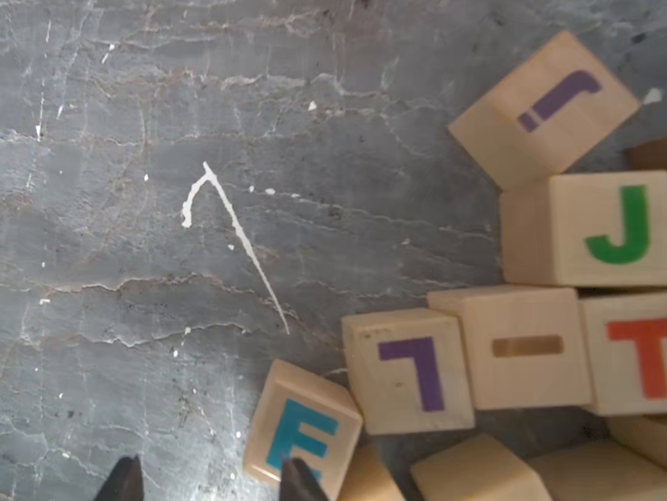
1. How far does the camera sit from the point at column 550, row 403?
Around 5.4 inches.
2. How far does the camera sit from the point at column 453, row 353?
Around 5.3 inches.
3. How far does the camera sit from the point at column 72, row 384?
Around 5.8 inches.
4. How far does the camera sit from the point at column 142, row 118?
Around 6.1 inches.
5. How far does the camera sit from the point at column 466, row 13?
Around 6.6 inches.
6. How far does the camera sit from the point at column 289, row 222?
Around 6.3 inches.
